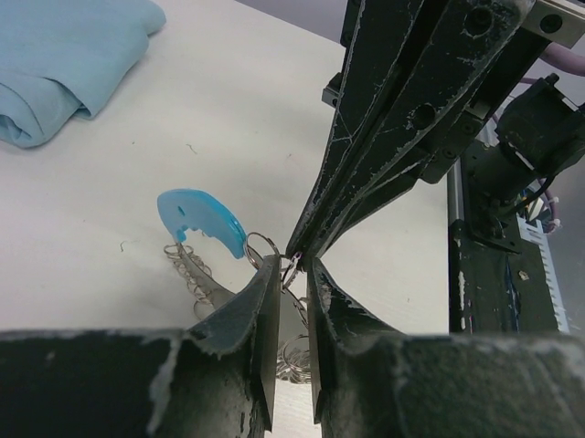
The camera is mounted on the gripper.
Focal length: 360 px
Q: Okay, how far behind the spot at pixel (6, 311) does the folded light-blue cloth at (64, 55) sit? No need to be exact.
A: Subtracting the depth of the spot at pixel (6, 311) from that of the folded light-blue cloth at (64, 55) gives 11 cm.
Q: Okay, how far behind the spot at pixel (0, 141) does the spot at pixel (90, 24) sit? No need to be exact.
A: Subtracting the depth of the spot at pixel (0, 141) from that of the spot at pixel (90, 24) gives 6 cm.
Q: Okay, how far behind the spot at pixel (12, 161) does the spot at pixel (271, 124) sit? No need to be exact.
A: Subtracting the depth of the spot at pixel (12, 161) from that of the spot at pixel (271, 124) gives 13 cm.
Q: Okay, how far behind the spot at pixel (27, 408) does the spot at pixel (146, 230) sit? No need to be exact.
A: Subtracting the depth of the spot at pixel (27, 408) from that of the spot at pixel (146, 230) gives 28 cm.
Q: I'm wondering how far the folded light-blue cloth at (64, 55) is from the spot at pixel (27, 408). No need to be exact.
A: The spot at pixel (27, 408) and the folded light-blue cloth at (64, 55) sit about 43 cm from each other.
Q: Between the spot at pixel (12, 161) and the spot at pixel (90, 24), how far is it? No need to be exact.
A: Between the spot at pixel (90, 24) and the spot at pixel (12, 161), the distance is 18 cm.
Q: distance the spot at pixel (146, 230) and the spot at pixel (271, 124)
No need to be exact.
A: The direct distance between the spot at pixel (146, 230) and the spot at pixel (271, 124) works out to 21 cm.
